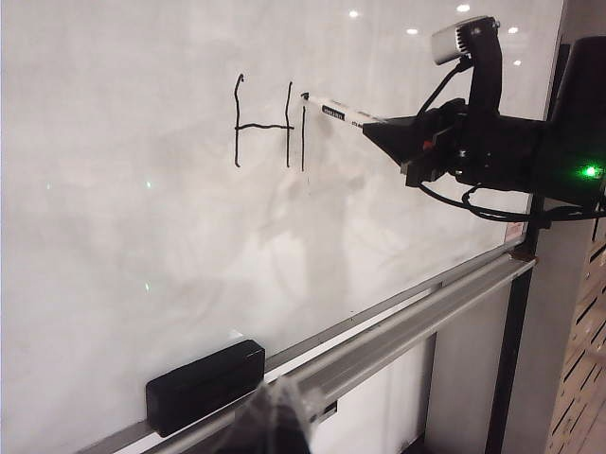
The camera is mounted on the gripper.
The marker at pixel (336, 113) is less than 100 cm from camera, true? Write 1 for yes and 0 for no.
1
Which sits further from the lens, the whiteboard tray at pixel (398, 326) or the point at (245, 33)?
The whiteboard tray at pixel (398, 326)
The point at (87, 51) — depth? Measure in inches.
11.9 in
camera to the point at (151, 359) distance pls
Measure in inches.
16.0 in
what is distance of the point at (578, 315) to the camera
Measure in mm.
1141 mm
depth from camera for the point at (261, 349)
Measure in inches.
18.8 in
